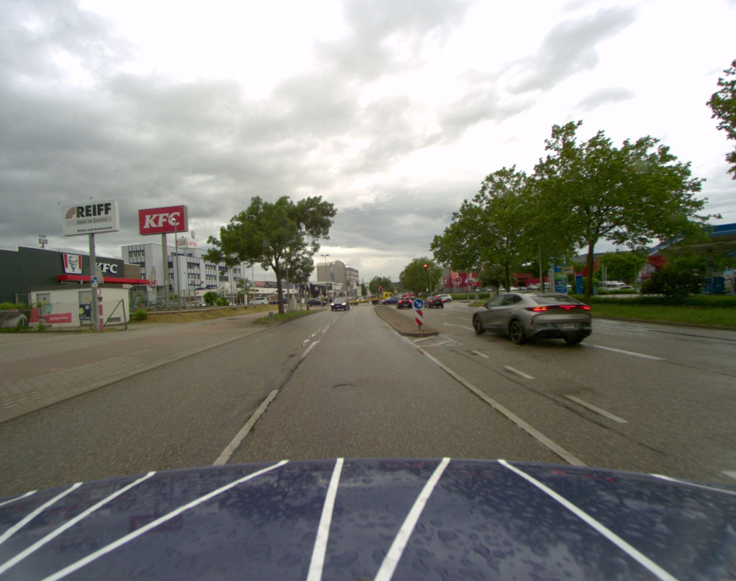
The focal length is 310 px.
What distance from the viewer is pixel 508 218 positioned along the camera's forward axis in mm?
25252

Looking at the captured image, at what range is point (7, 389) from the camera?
5.31 meters

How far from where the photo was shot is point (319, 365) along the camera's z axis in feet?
25.4

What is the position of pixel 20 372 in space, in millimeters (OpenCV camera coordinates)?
(-8040, 1897, 6479)

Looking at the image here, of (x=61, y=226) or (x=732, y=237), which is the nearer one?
(x=61, y=226)

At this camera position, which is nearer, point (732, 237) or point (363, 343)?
point (363, 343)

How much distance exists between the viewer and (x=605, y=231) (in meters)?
22.4

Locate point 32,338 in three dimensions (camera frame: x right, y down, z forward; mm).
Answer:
(-15641, 2205, 13165)

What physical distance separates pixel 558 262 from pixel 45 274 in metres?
45.7

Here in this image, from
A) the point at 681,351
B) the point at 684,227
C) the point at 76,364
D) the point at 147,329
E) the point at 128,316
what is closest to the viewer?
the point at 76,364

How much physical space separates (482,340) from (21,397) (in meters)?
12.2

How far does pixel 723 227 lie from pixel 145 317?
41.1 metres

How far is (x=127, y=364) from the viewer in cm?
753

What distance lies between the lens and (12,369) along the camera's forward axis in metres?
6.83

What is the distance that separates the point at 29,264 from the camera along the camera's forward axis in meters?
23.6

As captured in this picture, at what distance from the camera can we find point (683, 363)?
25.3ft

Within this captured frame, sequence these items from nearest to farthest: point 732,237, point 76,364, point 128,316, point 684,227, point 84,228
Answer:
point 76,364 < point 84,228 < point 684,227 < point 128,316 < point 732,237

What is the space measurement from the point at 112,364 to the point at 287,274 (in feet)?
74.1

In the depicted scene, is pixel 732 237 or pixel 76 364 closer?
pixel 76 364

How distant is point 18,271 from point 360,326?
92.7 ft

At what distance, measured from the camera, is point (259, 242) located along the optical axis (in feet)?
61.1

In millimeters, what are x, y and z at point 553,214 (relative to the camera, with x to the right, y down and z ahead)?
(12391, -5116, 22728)

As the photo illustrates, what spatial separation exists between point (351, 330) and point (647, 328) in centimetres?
1291
